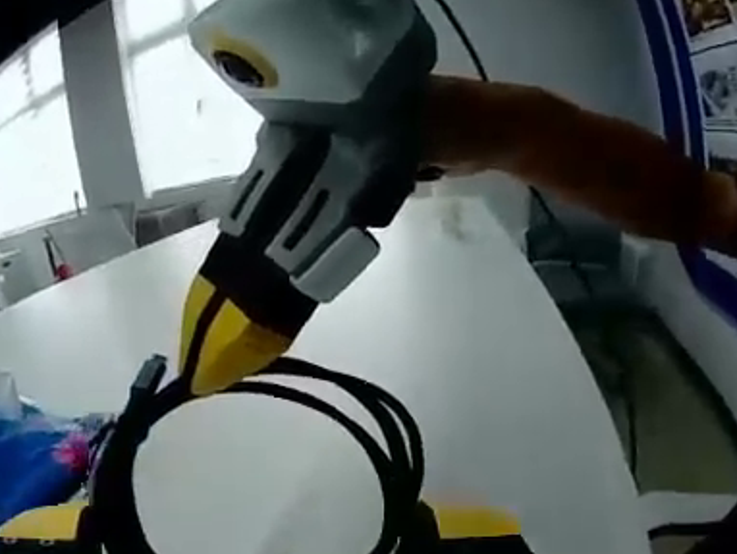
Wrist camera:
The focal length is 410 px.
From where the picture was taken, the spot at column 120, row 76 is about 2.260 m away.
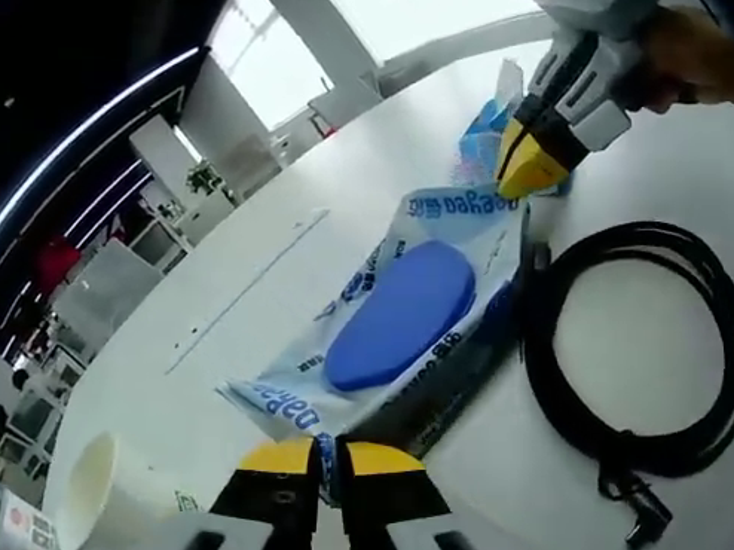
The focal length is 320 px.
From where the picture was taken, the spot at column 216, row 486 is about 0.150 m away.
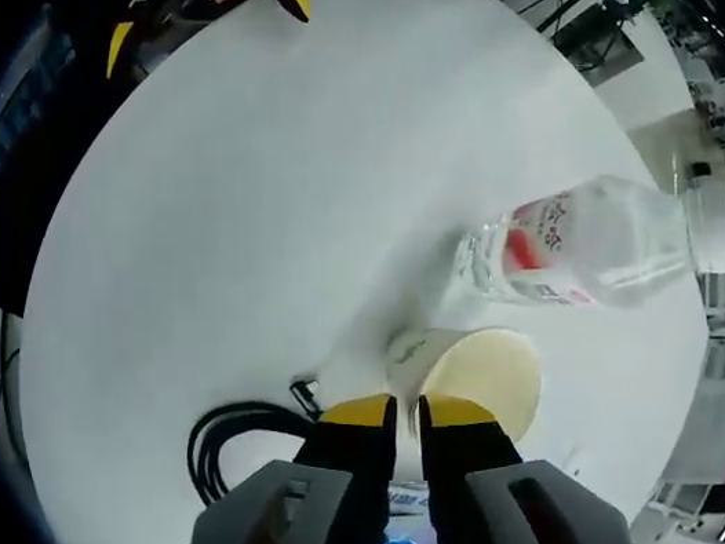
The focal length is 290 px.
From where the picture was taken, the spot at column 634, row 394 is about 0.257 m away.
